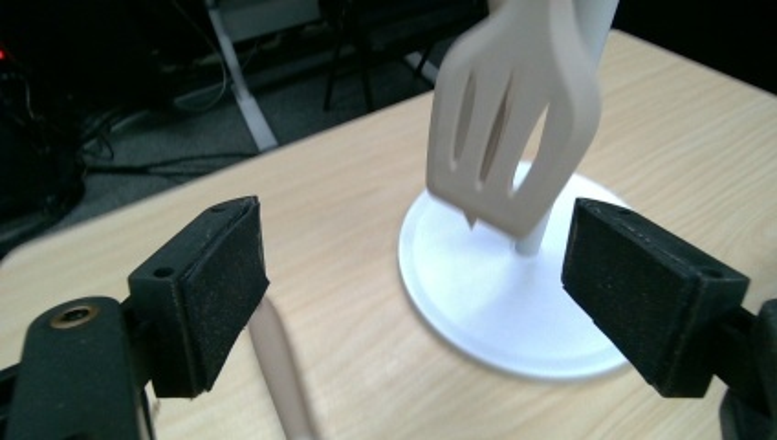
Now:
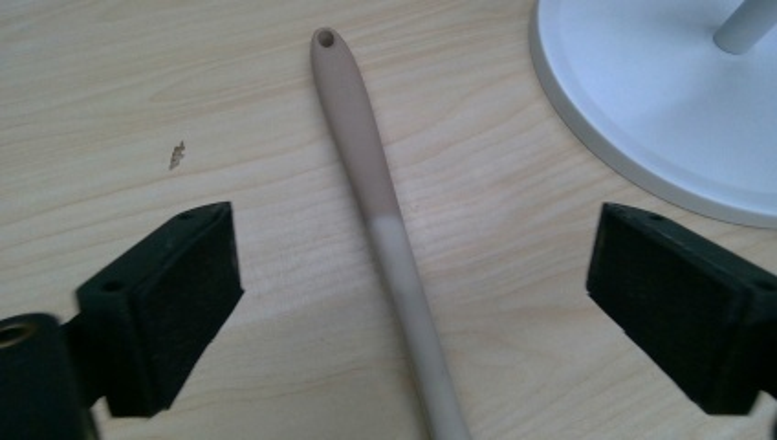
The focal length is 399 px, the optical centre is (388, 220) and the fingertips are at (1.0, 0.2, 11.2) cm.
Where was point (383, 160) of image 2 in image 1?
[300, 388]
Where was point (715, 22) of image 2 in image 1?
[515, 236]
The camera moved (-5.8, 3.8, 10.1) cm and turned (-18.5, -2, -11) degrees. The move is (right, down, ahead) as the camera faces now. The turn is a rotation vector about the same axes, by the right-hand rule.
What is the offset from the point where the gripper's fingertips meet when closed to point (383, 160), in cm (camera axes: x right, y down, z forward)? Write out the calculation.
Same point in image 1: (300, 388)
Lens distortion: small
Corrected for the turn = (300, 388) rotated by (18.5, 2, 11) degrees = (304, 234)
Parallax in x = 304 - 383 = -79 px
Pixels from centre = 304 - 388 = -84 px
Depth = (focal length × move right - pixels from centre × move ahead) / parallax = (399 × (-5.8) - (-84) × 10.1) / (-79) = (-2314.2 - (-848.4)) / (-79) = -1465.8 / (-79) = 18.6 cm
Right of the camera = (x - centre x) × depth / focal length = (383 - 388) × 18.6 / 399 = -0.2 cm
Down from the camera = (y - centre y) × depth / focal length = (160 - 220) × 18.6 / 399 = -2.8 cm
From the fingertips = (right, down, depth) - fingertips = (-0.2, -2.8, 18.6) - (1.0, 0.2, 11.2) = (-1.2, -3.0, 7.4) cm
Between the fingers? no
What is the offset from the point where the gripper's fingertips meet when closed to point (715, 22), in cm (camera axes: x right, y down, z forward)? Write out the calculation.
Same point in image 1: (515, 236)
Lens distortion: small
Corrected for the turn = (515, 236) rotated by (18.5, 2, 11) degrees = (542, 131)
Parallax in x = 542 - 715 = -173 px
Pixels from centre = 542 - 388 = 154 px
Depth = (focal length × move right - pixels from centre × move ahead) / parallax = (399 × (-5.8) - 154 × 10.1) / (-173) = (-2314.2 - 1555.4) / (-173) = -3869.6 / (-173) = 22.4 cm
Right of the camera ≈ 18.6 cm
Down from the camera ≈ -11.2 cm
From the fingertips = (right, down, depth) - fingertips = (18.6, -11.2, 22.4) - (1.0, 0.2, 11.2) = (17.6, -11.4, 11.2) cm
Between the fingers? no
